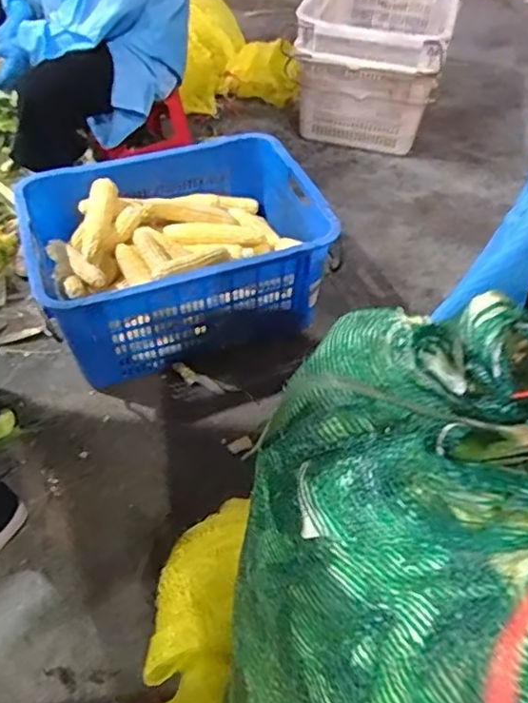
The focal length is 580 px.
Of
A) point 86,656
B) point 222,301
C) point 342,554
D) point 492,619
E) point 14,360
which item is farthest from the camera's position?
point 14,360

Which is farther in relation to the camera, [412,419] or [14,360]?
[14,360]

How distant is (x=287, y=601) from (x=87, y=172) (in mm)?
1155

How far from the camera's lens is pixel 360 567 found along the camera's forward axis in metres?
0.359

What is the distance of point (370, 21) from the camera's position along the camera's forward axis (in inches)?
81.79

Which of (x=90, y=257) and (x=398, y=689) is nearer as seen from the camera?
(x=398, y=689)

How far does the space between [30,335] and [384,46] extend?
1.236m

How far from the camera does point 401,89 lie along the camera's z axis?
5.538 feet

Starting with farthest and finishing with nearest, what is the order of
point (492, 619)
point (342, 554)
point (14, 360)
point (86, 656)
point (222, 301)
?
point (14, 360) > point (222, 301) > point (86, 656) > point (342, 554) > point (492, 619)

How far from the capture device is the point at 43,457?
1141 millimetres

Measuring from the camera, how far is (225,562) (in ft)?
2.689

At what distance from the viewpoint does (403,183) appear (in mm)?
1781

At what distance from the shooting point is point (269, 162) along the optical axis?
1349 millimetres

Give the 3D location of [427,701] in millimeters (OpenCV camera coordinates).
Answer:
(94, 202, 334)

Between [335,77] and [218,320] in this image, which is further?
[335,77]

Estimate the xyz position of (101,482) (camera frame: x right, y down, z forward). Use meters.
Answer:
(-0.317, 0.256, 1.125)

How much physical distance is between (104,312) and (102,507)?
1.206 feet

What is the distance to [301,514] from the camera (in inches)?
15.27

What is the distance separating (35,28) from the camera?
1.318 m

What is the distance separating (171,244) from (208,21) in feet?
4.388

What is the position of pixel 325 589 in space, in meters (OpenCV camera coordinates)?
(0.040, 0.154, 0.376)

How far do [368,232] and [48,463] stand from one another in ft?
3.452

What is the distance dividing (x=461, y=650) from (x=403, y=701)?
0.167 feet
